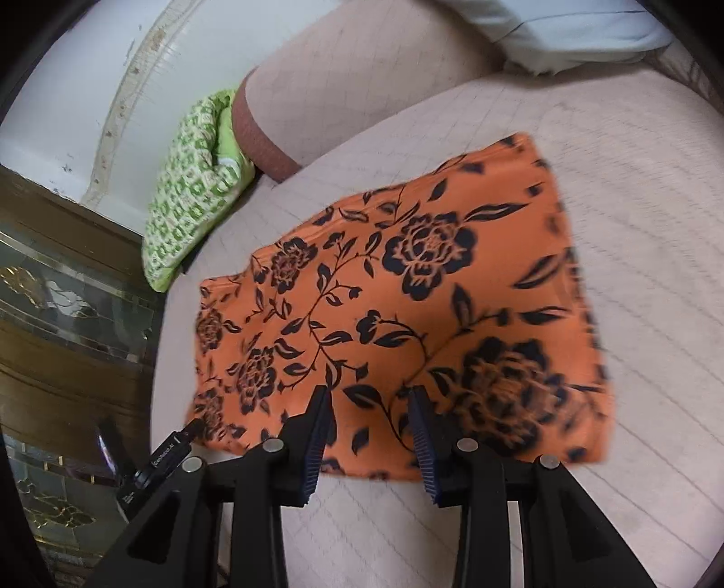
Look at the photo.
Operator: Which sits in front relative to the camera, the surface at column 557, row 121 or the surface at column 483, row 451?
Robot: the surface at column 483, row 451
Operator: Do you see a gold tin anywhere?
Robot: no
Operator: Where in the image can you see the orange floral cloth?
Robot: column 398, row 308
